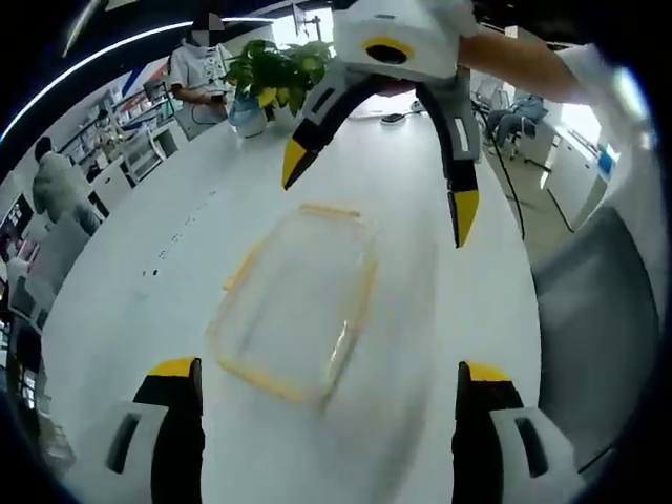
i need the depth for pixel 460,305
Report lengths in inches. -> I'd estimate 8.8 in.
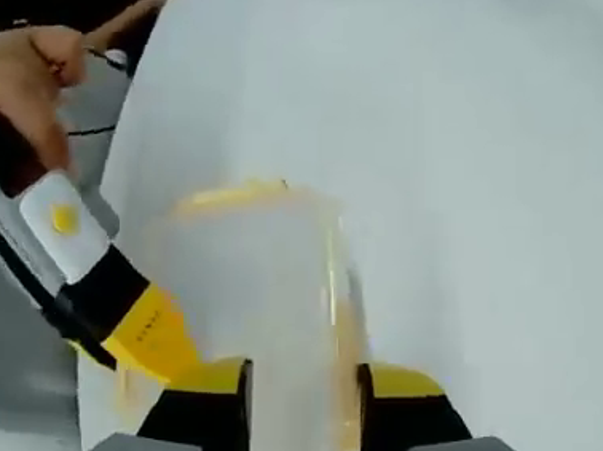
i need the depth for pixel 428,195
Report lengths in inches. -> I'd estimate 8.5 in.
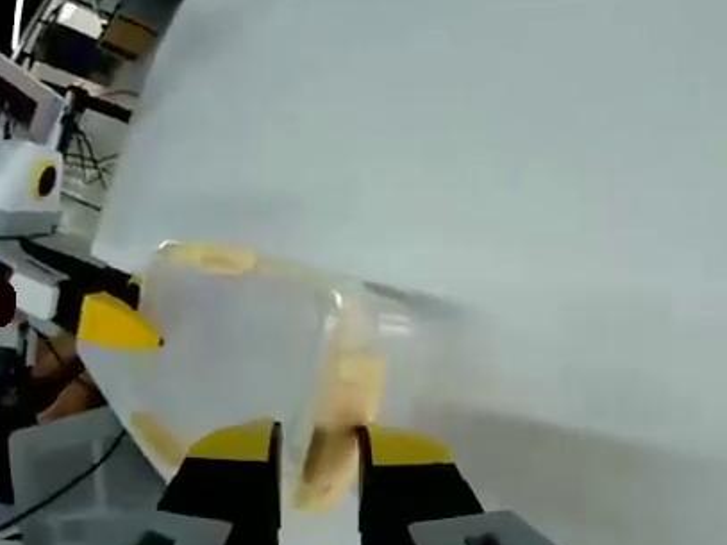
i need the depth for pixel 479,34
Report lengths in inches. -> I'd estimate 7.5 in.
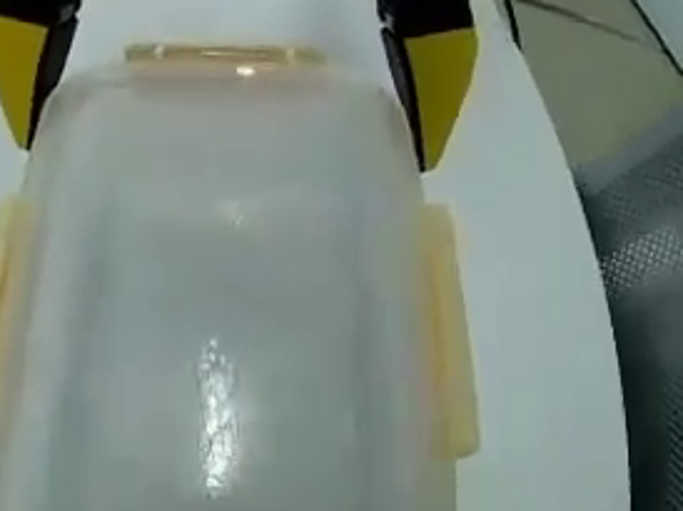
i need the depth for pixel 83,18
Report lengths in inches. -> I'd estimate 10.3 in.
